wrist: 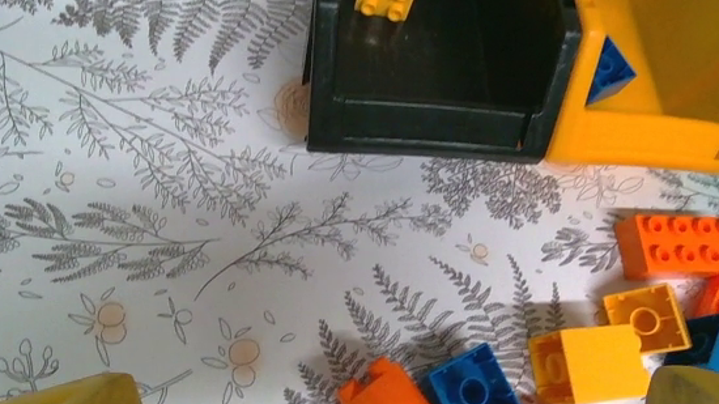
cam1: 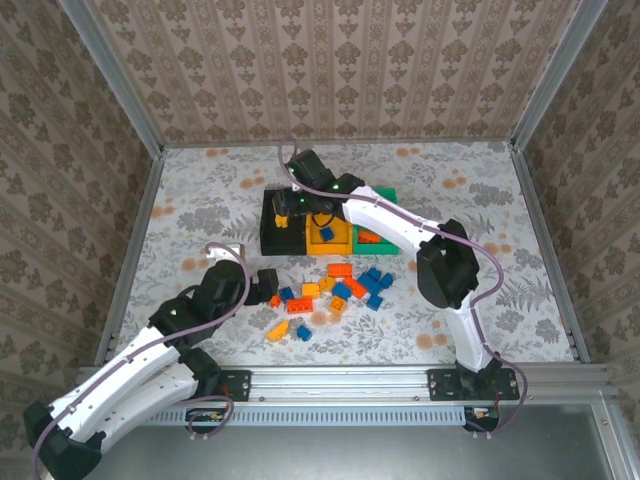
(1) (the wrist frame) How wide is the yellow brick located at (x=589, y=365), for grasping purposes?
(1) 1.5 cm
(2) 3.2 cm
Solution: 2
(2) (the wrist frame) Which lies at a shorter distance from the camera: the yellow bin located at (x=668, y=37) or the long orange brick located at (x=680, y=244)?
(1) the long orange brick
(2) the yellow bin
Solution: 1
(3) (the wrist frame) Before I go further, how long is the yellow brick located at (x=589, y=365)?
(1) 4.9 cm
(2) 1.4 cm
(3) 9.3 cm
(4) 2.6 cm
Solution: 1
